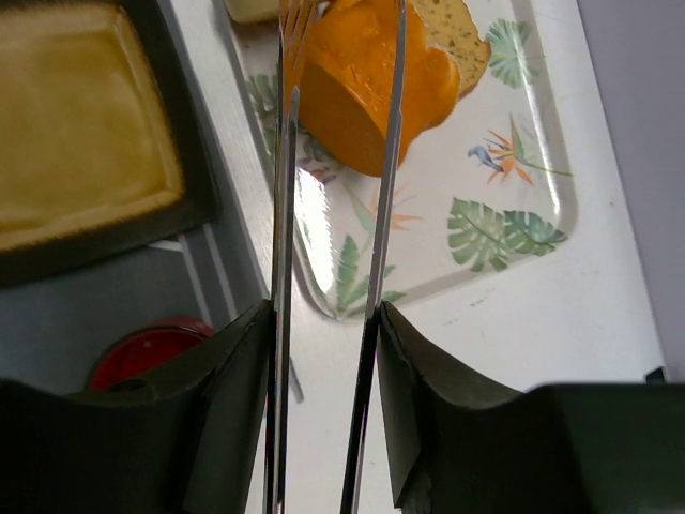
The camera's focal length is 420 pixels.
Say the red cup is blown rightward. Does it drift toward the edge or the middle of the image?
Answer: The middle.
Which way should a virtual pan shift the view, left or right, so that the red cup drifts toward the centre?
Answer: Left.
